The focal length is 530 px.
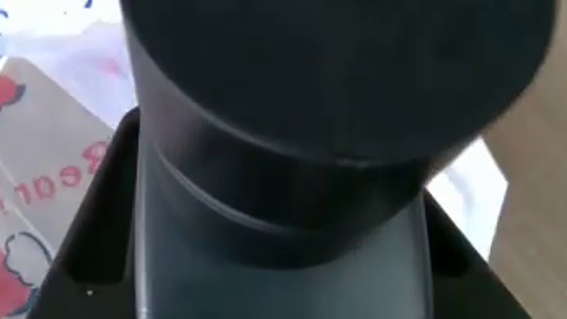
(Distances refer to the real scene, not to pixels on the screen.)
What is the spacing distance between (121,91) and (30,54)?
5.0 cm

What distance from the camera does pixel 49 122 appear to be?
26.2 cm

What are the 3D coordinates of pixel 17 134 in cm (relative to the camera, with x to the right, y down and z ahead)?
(-13.5, -1.3, 25.4)

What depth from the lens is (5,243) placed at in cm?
24.1

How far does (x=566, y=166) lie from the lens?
14.35 inches

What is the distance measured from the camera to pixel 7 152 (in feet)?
0.82

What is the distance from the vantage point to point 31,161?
0.25 meters

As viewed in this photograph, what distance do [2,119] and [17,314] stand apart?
0.318ft

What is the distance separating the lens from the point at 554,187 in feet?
1.17

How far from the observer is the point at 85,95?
269mm

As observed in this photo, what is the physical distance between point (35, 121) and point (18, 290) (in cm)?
8.5

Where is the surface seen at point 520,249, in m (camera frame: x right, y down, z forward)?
(0.136, 0.053, 0.339)

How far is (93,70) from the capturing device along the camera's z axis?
267mm

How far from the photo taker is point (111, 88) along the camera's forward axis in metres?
0.27

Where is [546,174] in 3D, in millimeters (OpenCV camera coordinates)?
(159, 9, 358)
